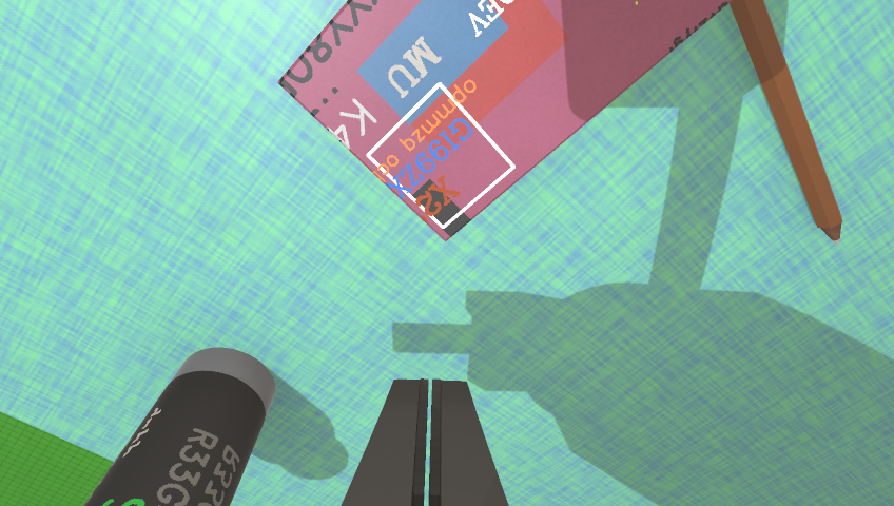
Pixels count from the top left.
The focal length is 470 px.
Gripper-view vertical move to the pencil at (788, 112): Up
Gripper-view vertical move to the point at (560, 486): Down
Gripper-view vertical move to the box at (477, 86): Up
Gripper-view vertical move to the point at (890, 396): Down
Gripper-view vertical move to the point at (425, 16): Up
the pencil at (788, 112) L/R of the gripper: Right
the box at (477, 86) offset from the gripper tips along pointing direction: 0.019 m
